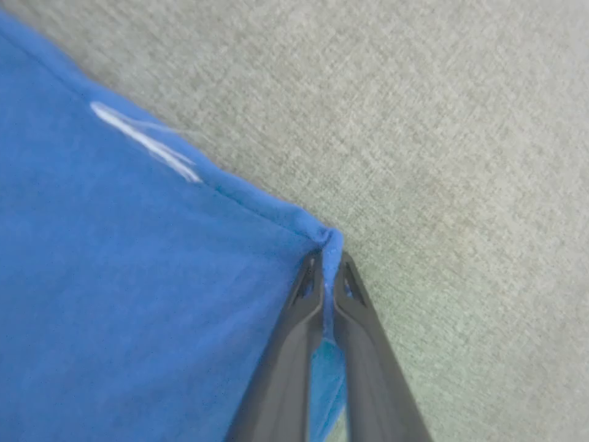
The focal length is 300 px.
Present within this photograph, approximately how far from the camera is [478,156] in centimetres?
10.6

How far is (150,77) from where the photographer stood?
0.263ft

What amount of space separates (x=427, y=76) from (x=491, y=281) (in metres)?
0.08

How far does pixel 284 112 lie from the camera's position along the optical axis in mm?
87

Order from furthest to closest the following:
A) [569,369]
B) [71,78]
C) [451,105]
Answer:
[569,369]
[451,105]
[71,78]

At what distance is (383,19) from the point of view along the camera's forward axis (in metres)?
0.09

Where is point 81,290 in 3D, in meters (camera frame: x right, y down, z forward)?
(-0.050, 0.016, 0.076)

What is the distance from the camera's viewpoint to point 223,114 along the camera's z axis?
0.274 feet

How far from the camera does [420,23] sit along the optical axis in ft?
0.32

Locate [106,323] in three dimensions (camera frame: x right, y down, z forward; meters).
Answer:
(-0.045, 0.025, 0.078)

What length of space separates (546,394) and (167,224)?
0.566 feet

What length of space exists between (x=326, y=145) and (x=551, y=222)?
111 mm

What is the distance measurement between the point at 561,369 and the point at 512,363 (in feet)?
0.12

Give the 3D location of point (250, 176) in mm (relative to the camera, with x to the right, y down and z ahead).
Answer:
(-12, -12, 86)

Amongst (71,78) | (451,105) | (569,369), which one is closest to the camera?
(71,78)

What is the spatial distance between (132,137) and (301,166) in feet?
0.14

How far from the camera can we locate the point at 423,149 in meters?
0.10

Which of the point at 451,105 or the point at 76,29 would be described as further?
the point at 451,105

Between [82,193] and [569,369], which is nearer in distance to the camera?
[82,193]

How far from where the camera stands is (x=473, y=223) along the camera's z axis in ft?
0.35

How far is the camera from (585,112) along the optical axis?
0.409 ft

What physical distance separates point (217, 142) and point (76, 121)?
3.1 cm

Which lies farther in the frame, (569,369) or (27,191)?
(569,369)
